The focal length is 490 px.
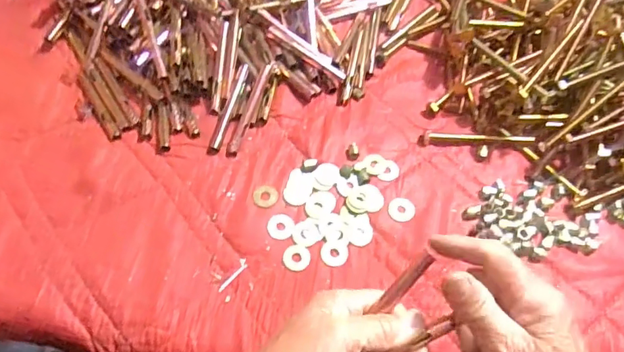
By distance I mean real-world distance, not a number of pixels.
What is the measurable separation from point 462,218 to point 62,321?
1.076 feet

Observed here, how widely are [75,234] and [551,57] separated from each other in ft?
1.434

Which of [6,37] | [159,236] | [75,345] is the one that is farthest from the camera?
[6,37]

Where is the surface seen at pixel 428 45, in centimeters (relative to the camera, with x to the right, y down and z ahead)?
(12.5, -13.9, 52.8)

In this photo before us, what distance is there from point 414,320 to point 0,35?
48.8cm

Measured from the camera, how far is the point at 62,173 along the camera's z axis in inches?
16.70

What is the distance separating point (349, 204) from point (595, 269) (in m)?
0.210

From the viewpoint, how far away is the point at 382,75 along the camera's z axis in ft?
1.677

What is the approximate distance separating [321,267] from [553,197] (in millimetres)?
220

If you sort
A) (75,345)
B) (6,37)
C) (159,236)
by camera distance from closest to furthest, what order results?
(75,345) < (159,236) < (6,37)

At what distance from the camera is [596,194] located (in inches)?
17.45

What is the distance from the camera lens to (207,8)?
1.639ft

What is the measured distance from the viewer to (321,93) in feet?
1.613

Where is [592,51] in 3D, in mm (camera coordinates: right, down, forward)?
(260, -116, 457)

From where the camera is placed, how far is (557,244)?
1.374 ft

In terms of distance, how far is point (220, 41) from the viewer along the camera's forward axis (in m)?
0.475

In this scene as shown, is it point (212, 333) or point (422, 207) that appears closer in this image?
point (212, 333)

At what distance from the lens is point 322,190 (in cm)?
43.3

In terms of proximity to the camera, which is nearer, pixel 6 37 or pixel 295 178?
pixel 295 178

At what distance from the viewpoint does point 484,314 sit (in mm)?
280

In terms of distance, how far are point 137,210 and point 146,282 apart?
0.064 m

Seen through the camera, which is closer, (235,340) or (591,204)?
(235,340)

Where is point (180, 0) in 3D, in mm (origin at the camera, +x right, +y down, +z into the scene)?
(-133, -178, 500)
